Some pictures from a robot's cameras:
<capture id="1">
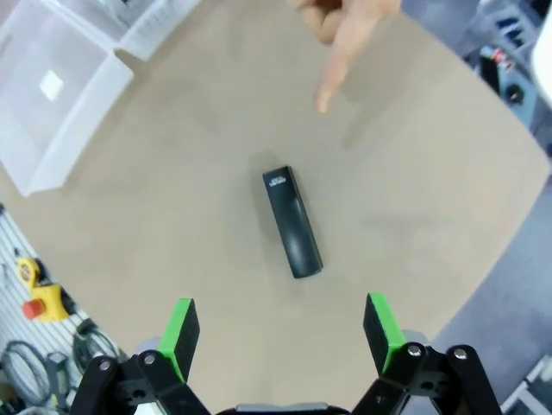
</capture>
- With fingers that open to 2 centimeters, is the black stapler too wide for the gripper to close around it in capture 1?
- yes
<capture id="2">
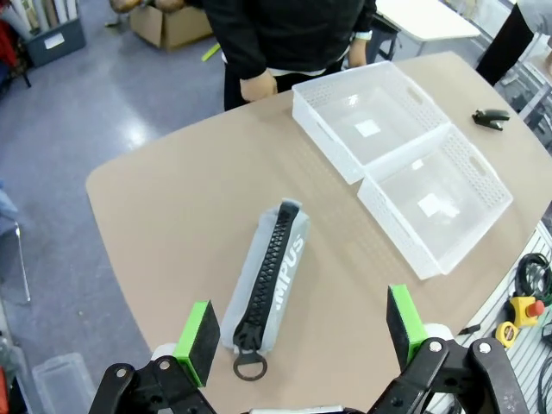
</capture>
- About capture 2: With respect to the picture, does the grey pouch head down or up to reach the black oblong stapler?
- up
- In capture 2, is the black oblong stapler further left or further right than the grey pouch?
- right
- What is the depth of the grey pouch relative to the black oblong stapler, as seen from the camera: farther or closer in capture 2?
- closer
